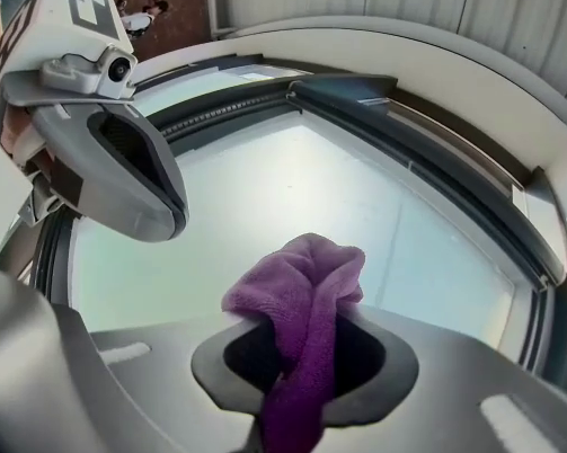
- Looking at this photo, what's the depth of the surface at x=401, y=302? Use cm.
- roughly 20.2 centimetres
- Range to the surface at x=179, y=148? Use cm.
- roughly 39.9 centimetres
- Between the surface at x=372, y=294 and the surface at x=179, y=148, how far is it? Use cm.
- roughly 53.5 centimetres
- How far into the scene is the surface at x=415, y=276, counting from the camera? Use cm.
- roughly 21.8 centimetres
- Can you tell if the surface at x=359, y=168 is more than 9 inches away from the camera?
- yep
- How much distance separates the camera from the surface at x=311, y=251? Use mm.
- roughly 116 millimetres
